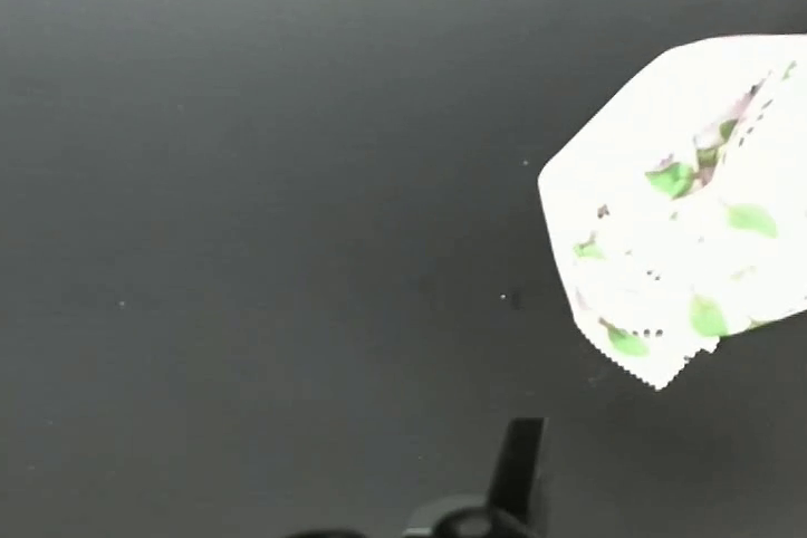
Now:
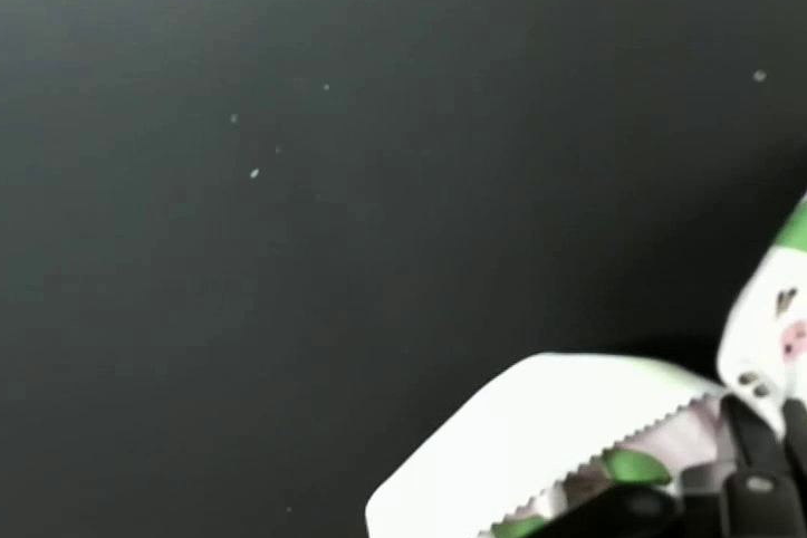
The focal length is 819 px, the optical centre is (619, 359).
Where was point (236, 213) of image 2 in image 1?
out of view
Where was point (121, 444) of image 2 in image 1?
[400, 92]
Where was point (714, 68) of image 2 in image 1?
out of view
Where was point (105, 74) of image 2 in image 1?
out of view
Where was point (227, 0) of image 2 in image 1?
out of view
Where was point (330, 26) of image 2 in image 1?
out of view
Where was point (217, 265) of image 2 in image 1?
out of view
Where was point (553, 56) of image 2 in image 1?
out of view
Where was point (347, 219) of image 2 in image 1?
out of view
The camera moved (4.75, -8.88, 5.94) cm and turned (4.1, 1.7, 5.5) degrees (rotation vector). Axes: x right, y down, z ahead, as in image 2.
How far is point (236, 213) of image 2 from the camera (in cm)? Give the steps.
In image 1: out of view, so can't triangulate
Depth by eye ≈ 20.4 cm
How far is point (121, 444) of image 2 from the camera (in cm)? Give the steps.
In image 1: (400, 92)
Lens distortion: small
Without the rotation = (400, 92) rotated by (-4.1, -1.7, -5.5) degrees = (357, 176)
Shift in y = 176 − 444 = -268 px
Pixels from centre = 176 − 359 = -183 px
Depth = (focal length × move down − pixels from centre × move ahead) / shift = (819 × (-8.88) − (-183) × 5.94) / (-268) = (-7272.72 − (-1087.02)) / (-268) = -6185.7 / (-268) = 23.1 cm
